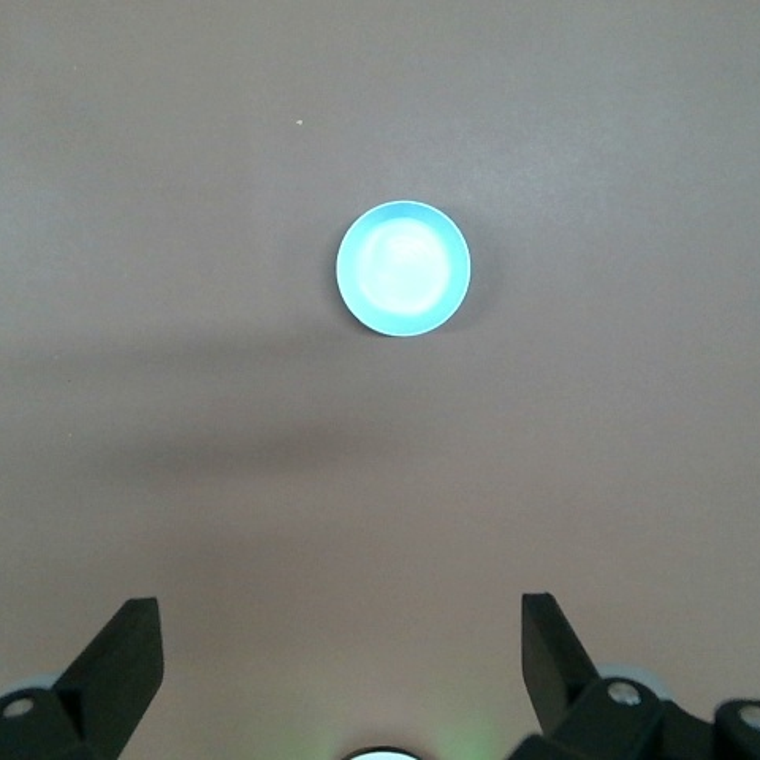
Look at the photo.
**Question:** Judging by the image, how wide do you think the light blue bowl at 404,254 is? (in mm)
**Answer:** 123

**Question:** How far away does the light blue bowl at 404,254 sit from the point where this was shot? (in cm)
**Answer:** 57.8

